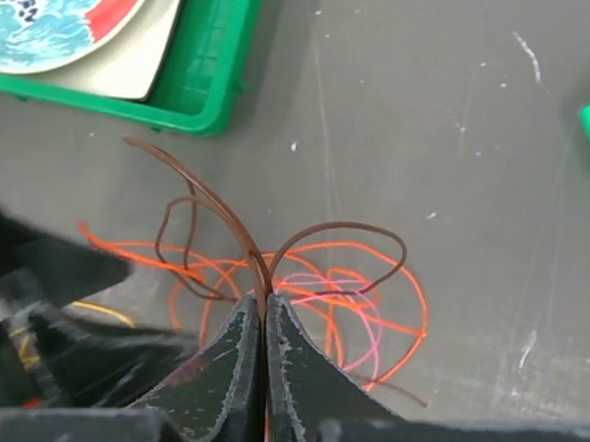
Estimate how far pixel (x=162, y=219) lies from pixel (x=376, y=101) in the physical scene. Around 186 millimeters
How far does pixel (x=29, y=228) sit from pixel (x=552, y=6)? Around 382 millimeters
Relative to the camera, is pixel (x=29, y=228) nearer than pixel (x=162, y=219)? Return a boolean. True
Estimate how far from the lens pixel (x=498, y=10) is. Around 411 millimeters
Check whether the distance from the camera to pixel (x=376, y=101) is below 900 millimeters. Return a boolean. True
